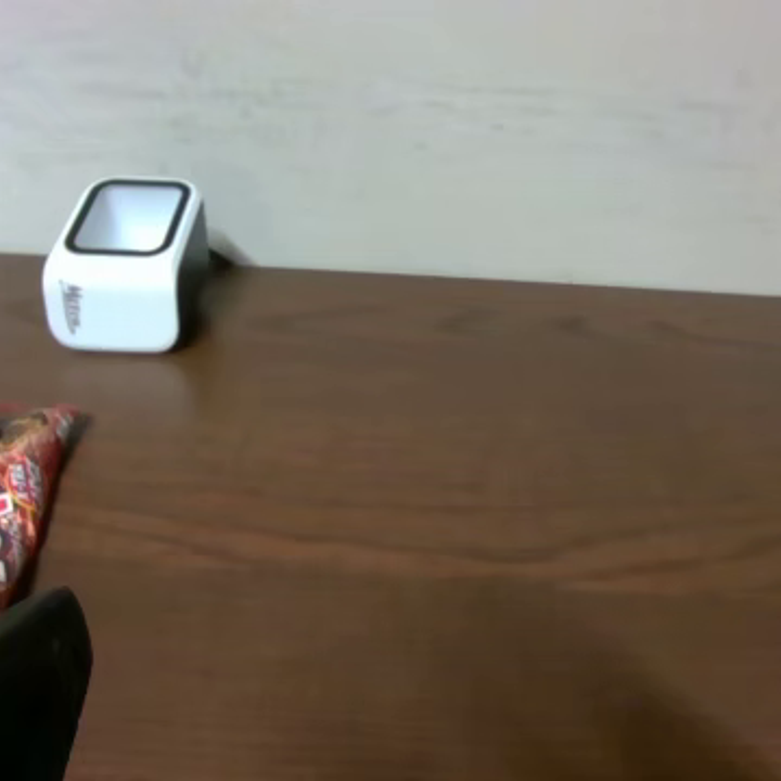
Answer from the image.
How far ahead along the tool axis is the white barcode scanner near <126, 259> from the TCP? Answer in centimeters.
Answer:
about 37.7 cm
Tell me the sideways distance I'd have to cover to line up with the white barcode scanner near <126, 259>. Answer in centimeters.
Answer:
19.9 cm to the left
